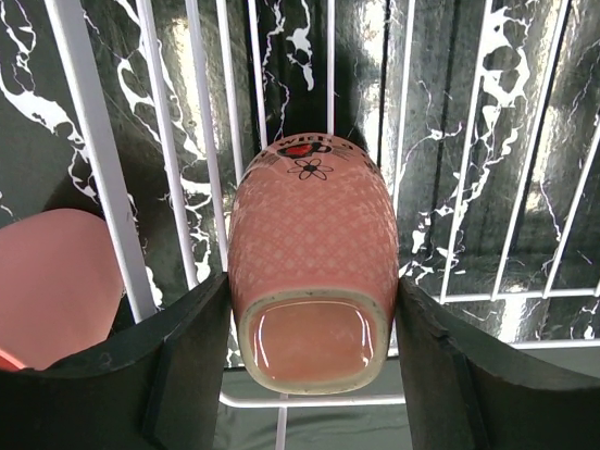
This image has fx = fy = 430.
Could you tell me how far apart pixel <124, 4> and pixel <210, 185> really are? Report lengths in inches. 3.4 inches
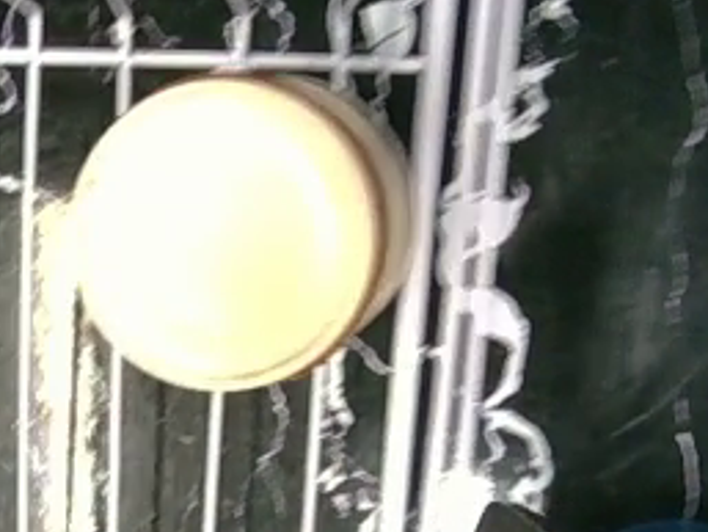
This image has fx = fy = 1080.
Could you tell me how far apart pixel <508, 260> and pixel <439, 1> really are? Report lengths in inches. 3.0 inches
